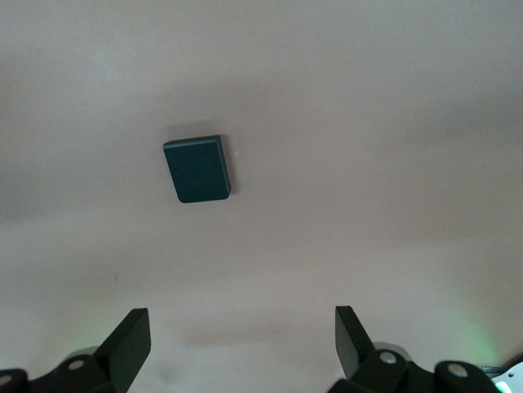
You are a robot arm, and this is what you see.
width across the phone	3 in
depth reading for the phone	16 in
